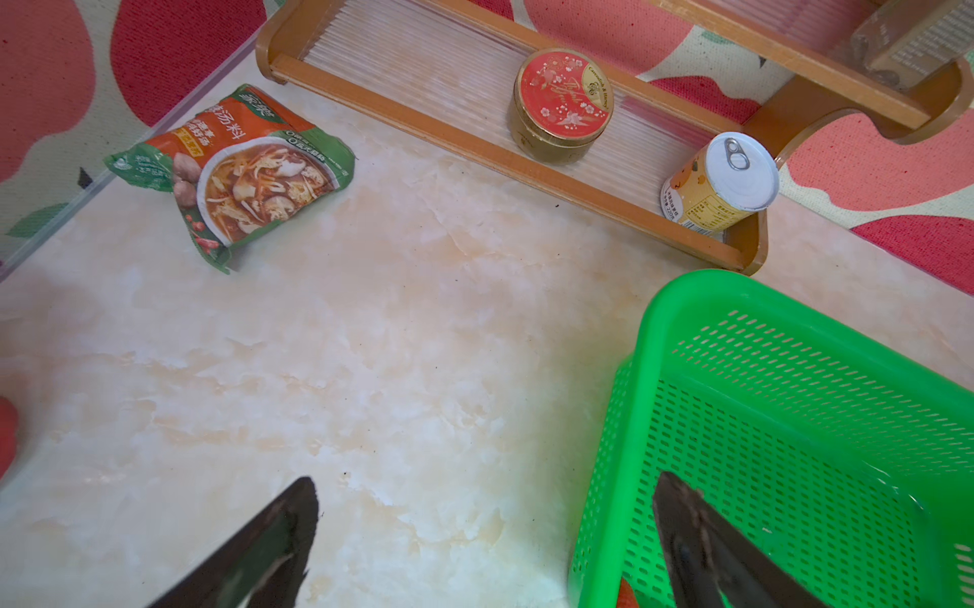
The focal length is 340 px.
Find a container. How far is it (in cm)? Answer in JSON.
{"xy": [559, 112], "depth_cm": 32.0}
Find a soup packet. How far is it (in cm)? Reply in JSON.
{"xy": [248, 163], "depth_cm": 27.0}
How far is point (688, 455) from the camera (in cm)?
27.7
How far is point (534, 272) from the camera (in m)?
0.310
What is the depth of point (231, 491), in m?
0.217
